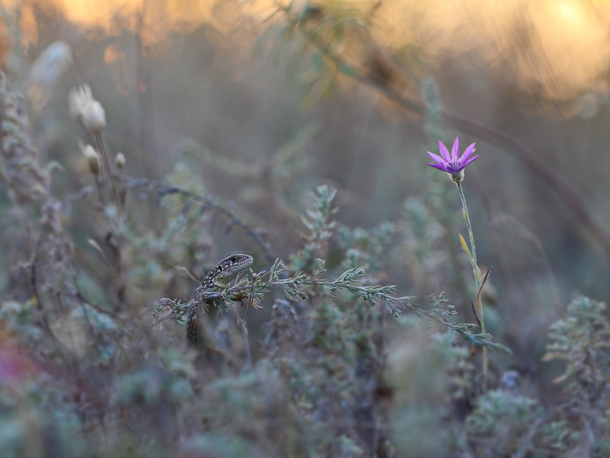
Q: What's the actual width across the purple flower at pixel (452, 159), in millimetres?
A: 26 millimetres
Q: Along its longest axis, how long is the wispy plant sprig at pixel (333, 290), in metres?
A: 0.171 metres
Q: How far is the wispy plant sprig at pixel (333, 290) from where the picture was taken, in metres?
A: 0.422 metres
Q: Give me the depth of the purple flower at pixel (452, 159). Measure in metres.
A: 0.414 metres
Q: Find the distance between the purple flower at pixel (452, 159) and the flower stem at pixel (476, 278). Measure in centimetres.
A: 6.2 centimetres
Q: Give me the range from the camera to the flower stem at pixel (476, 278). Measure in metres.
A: 0.403 metres
